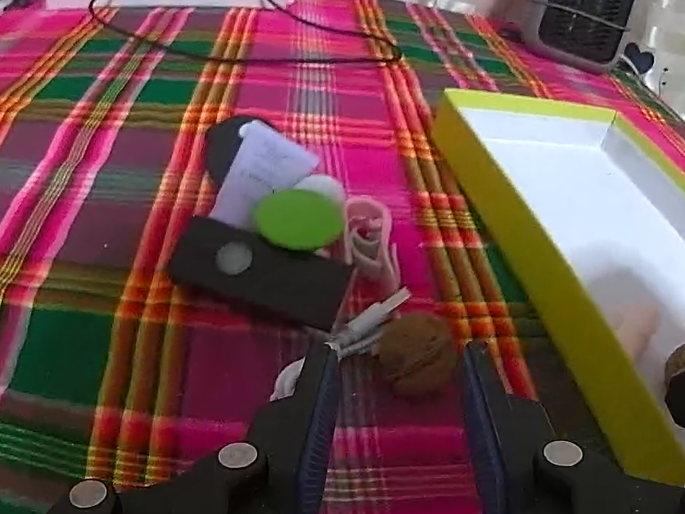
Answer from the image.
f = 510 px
When carrying the grey heater at (580,3) past obstacles, does the arm need more clearance than with the green disc at (294,218)? -> Yes.
Compared with the grey heater at (580,3), is the green disc at (294,218) the object that calls for a wider grip from the robot hand? -> No.
If a horizontal line sweeps up the photo from its bottom edge, which would it touch first, the grey heater at (580,3) or the green disc at (294,218)? -> The green disc.
If a depth image from this camera shows near things brighter, would the grey heater at (580,3) appear brighter than the green disc at (294,218)? -> No.
If both were the same real size, which would look bigger in the photo: the green disc at (294,218) or the grey heater at (580,3)? -> The green disc.
